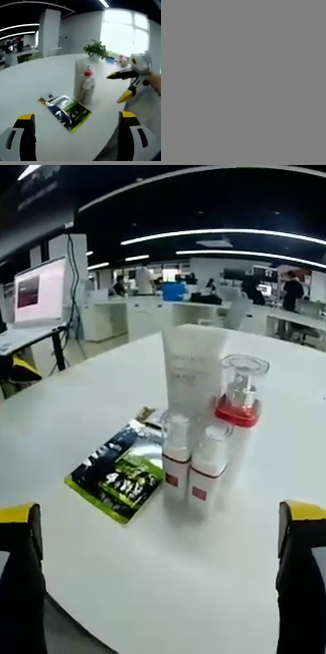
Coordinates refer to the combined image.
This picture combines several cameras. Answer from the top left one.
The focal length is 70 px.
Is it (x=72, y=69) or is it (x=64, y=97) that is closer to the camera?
(x=64, y=97)

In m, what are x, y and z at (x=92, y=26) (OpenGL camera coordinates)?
(0.509, 2.079, -2.122)

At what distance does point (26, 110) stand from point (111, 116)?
35.7 centimetres

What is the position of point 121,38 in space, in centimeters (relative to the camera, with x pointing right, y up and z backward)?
(137.6, 137.6, -174.9)

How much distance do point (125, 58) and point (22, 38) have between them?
5103mm

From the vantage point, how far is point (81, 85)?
272mm

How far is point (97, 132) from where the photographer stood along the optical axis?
0.192 m

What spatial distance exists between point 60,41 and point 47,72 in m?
3.439

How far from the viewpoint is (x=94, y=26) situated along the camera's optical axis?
2088mm

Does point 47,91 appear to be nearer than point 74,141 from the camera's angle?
No

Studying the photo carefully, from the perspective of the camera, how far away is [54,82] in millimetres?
433

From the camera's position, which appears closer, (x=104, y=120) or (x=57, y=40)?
(x=104, y=120)

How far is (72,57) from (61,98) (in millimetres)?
976

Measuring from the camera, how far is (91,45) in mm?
991

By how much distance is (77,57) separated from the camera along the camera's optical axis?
1.177 m

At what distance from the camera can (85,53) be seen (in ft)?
9.027

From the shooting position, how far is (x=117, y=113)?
0.874 feet
